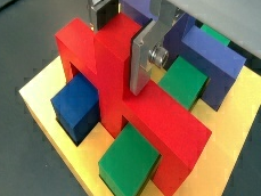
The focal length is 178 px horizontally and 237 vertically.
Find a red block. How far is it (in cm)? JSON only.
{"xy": [112, 67], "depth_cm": 13.2}
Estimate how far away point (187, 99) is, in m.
0.185
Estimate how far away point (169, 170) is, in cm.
14.0
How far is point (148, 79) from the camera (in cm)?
14.3
